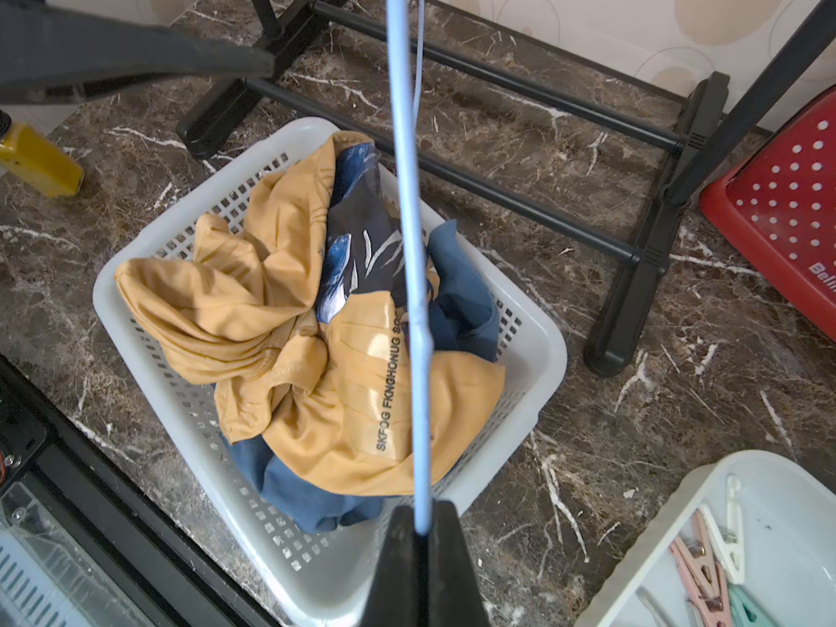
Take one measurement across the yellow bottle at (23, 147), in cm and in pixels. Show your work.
Real span ≈ 5.5 cm
Edges: (9, 171), (35, 130)
Span in pixels = √((35 − 9)² + (171 − 130)²) = 49 px
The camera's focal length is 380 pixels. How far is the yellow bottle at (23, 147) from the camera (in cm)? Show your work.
Distance = focal length × real span / span in pixels = 380 × 5.5 / 49 = 42.7 cm
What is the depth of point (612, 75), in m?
0.535
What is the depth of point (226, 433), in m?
0.272
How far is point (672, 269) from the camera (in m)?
0.427
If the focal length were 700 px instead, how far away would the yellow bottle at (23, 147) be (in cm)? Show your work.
Distance = focal length × real span / span in pixels = 700 × 5.5 / 49 = 78.6 cm
